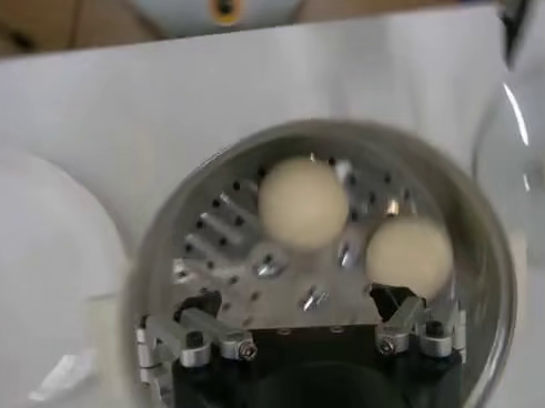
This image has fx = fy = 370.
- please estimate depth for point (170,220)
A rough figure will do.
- 0.31 m.
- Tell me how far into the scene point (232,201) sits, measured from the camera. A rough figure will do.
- 0.32 m.
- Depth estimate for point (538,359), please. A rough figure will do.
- 0.52 m.
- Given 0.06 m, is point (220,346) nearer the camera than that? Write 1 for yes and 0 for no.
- 0
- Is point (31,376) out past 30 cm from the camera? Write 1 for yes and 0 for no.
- 1
